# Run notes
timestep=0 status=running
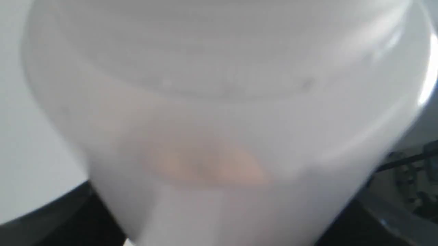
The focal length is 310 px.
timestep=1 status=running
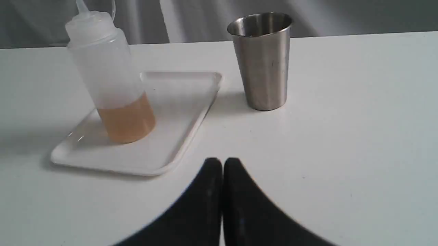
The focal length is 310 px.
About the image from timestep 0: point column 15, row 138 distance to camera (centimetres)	31.6
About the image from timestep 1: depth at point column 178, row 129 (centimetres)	45.8
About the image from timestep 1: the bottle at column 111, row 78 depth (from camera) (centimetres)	39.5
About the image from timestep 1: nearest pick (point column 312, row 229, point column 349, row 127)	point column 312, row 229
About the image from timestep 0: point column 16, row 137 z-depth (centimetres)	31.7
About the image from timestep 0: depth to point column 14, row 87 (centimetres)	33.3
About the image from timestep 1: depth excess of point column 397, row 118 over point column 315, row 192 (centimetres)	8.8
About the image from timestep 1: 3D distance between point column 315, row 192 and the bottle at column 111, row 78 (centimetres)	28.3
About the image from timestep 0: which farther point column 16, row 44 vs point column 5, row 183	point column 16, row 44
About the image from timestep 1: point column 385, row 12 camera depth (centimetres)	101.0
